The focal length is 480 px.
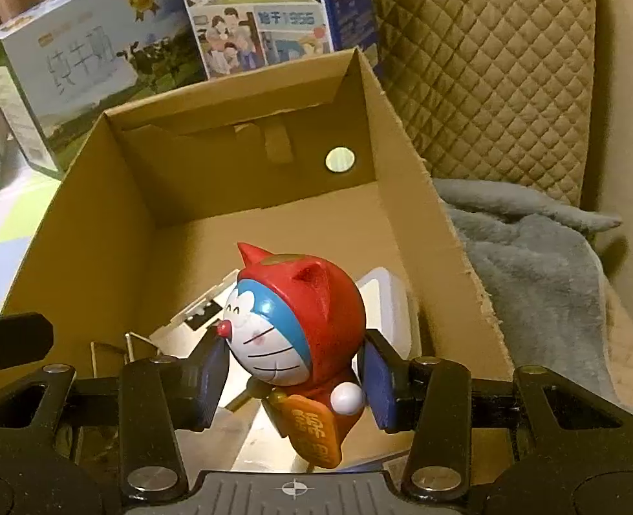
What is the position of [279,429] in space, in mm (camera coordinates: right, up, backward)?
(-11, -51, -138)

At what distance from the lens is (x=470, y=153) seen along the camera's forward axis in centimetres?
69.6

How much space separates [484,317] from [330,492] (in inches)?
4.57

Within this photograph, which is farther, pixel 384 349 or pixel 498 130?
pixel 498 130

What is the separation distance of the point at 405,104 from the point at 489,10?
0.595 ft

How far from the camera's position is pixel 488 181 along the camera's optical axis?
0.711 meters

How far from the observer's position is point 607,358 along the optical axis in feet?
1.873

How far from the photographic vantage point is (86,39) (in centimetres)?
48.2

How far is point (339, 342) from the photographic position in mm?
125

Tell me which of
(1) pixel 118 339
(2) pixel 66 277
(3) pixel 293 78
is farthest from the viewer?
(3) pixel 293 78

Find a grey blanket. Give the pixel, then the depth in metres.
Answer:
[534,266], 0.604 metres

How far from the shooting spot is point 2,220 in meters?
0.506

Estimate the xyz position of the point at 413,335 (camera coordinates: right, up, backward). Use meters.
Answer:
(0.052, -0.042, -0.254)

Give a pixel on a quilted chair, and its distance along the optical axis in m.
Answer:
(483, 47), 0.599 m

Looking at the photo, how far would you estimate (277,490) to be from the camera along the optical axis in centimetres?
5.8

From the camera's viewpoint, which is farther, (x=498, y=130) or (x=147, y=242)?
(x=498, y=130)

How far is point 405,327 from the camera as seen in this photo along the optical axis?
0.253m

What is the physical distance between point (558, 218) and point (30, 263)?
2.275 ft

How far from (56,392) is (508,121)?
71.7cm
